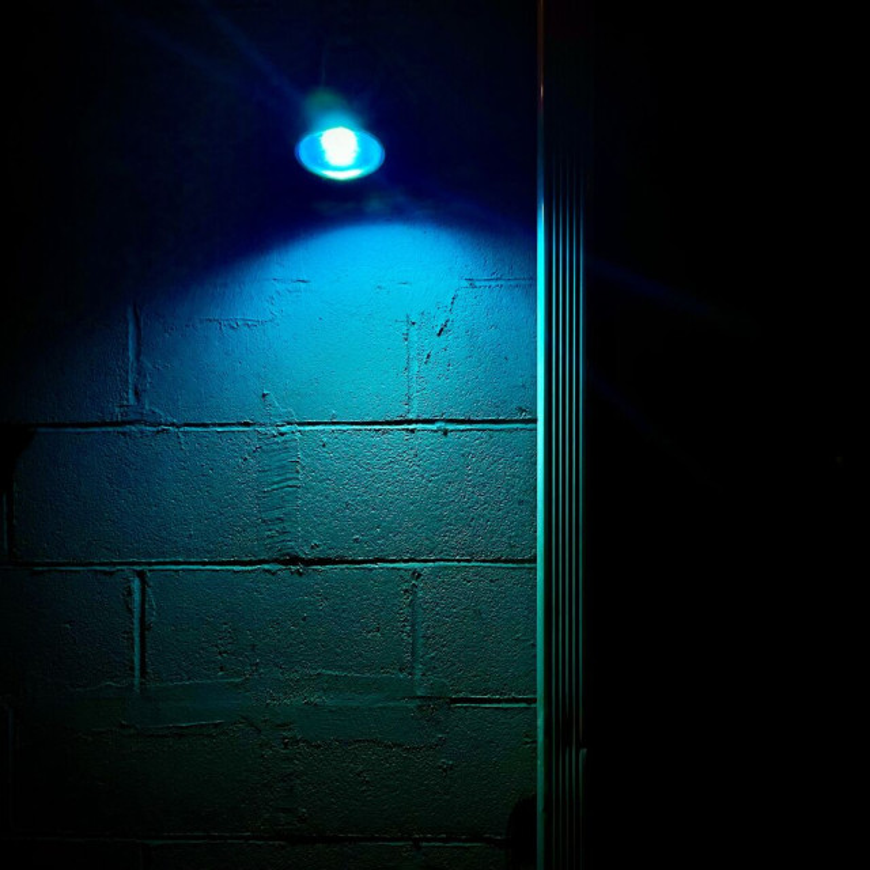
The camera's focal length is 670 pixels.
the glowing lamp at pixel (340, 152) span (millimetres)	120
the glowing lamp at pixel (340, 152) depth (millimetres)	943
